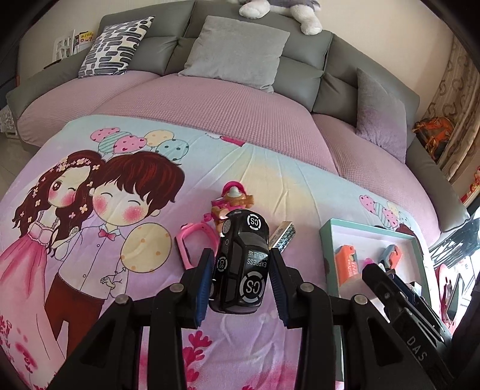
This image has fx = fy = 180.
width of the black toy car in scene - 3.3 cm.
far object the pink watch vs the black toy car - The pink watch.
